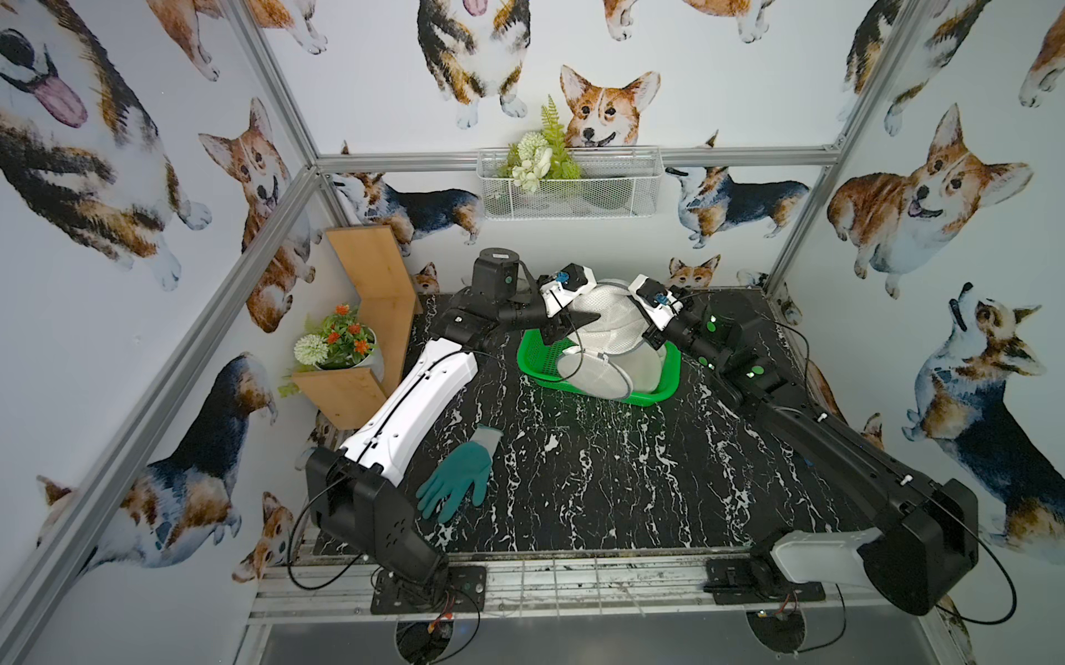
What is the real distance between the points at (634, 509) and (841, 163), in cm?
90.1
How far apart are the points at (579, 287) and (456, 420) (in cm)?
54.0
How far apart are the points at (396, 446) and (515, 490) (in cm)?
48.2
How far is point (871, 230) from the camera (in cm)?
89.7
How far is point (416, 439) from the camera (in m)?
0.483
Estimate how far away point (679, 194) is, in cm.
104.5
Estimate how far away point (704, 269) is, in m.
1.238
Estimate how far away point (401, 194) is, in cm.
103.5
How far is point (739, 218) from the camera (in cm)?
110.9
